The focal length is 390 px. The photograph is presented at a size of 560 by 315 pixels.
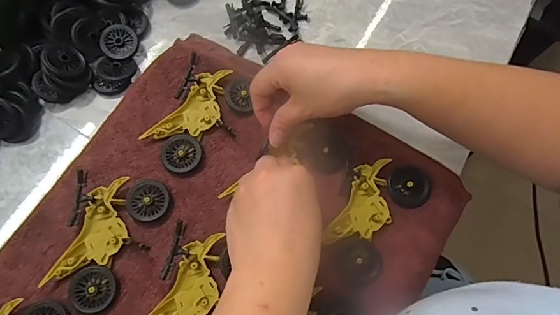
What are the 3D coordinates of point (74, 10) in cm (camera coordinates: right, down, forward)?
(-20.8, -14.9, 39.4)

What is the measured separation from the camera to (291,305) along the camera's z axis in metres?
0.246

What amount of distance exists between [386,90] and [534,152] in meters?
0.117

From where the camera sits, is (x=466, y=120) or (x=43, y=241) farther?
(x=43, y=241)

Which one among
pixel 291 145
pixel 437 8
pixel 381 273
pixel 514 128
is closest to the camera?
pixel 514 128

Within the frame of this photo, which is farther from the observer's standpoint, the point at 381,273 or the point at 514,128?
the point at 381,273

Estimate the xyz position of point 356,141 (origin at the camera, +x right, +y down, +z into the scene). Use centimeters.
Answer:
(7.3, -1.5, 37.0)

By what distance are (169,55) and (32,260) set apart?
22.9cm

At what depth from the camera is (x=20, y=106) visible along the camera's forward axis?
0.370 meters

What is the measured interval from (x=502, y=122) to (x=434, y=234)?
0.380ft

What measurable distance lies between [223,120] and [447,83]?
0.205m

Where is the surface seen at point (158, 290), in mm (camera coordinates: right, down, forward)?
(-103, 112, 328)

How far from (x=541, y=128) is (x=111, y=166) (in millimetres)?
355

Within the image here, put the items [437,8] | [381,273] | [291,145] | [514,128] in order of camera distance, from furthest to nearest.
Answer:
[437,8], [291,145], [381,273], [514,128]

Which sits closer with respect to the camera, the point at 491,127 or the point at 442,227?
the point at 491,127

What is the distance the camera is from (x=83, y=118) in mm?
391

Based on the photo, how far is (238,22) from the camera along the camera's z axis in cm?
41.9

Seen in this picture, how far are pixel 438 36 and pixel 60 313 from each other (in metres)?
0.456

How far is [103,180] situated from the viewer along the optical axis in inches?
14.20

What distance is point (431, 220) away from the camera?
346 millimetres

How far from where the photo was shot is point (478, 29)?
43.7cm

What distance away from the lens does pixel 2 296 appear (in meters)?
0.325

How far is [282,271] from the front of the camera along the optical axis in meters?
0.252
